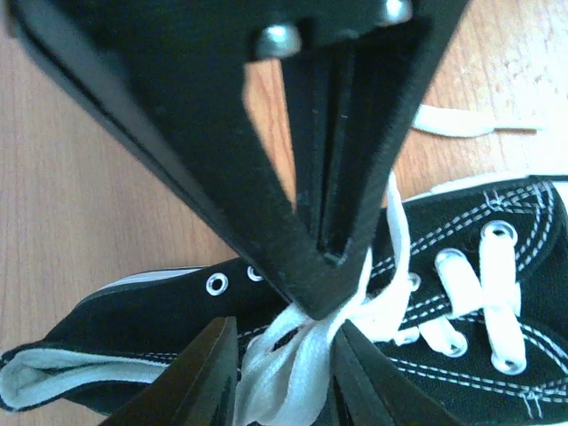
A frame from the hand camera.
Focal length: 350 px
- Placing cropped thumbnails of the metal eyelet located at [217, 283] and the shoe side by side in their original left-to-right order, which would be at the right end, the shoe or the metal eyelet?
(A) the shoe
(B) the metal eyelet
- B
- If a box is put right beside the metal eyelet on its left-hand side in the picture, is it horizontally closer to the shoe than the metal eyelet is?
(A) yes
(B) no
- A
